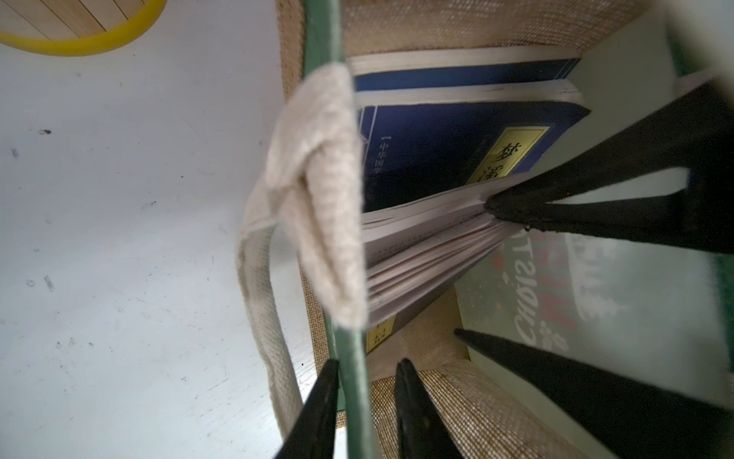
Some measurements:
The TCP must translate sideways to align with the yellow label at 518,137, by 8.7 centimetres right.
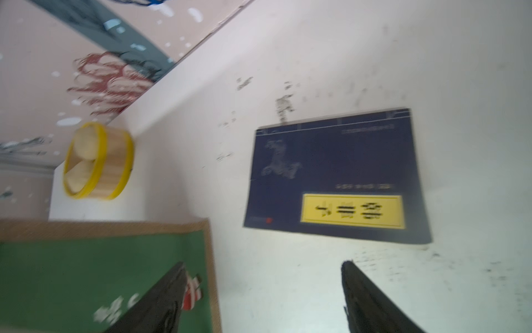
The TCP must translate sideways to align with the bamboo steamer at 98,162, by 33.5 centimetres left.
